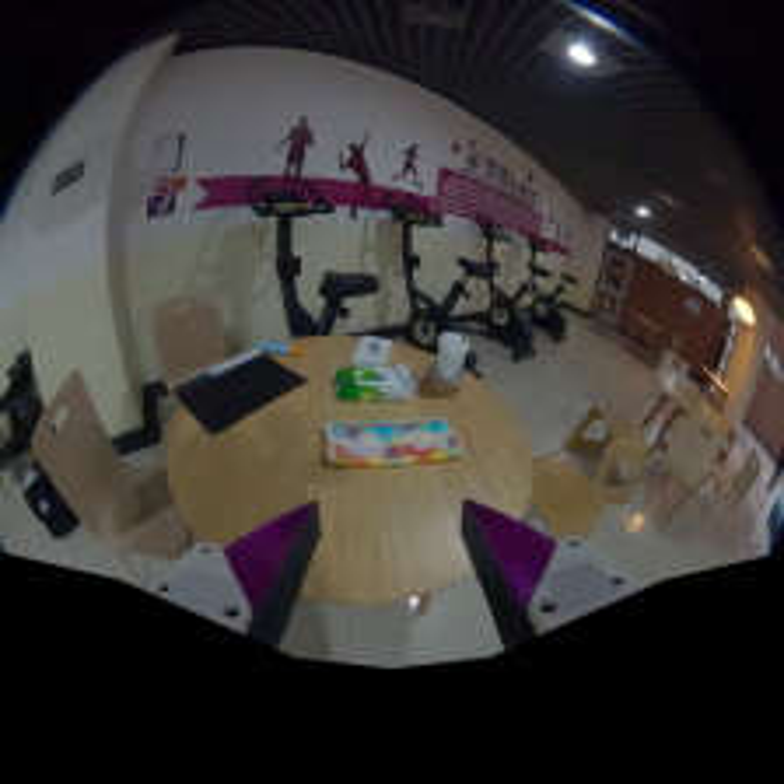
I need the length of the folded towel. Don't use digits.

Twenty-eight centimetres

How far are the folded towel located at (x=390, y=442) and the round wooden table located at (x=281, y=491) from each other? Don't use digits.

Twenty-five centimetres

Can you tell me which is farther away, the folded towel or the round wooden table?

The folded towel

